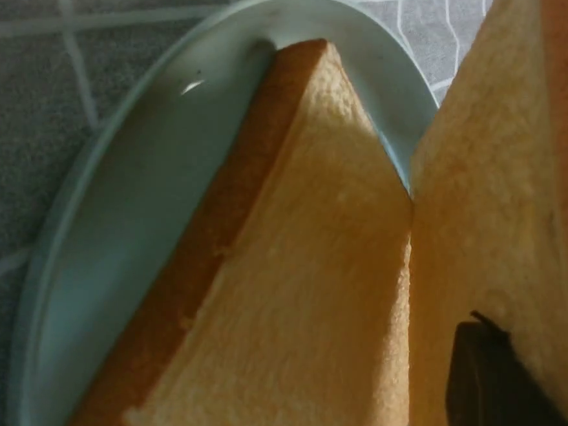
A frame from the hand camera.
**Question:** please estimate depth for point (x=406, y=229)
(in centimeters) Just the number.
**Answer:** 18.7

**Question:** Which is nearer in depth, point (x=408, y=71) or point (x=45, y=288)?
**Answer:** point (x=45, y=288)

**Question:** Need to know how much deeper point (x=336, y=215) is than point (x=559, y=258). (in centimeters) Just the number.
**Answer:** 7.2

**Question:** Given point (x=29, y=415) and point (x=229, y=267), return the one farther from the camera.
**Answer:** point (x=229, y=267)

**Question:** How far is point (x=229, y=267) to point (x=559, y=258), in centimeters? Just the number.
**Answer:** 6.4

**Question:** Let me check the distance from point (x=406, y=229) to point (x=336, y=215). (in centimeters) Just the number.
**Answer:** 4.2

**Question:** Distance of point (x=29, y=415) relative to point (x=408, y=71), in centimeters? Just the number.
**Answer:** 15.3

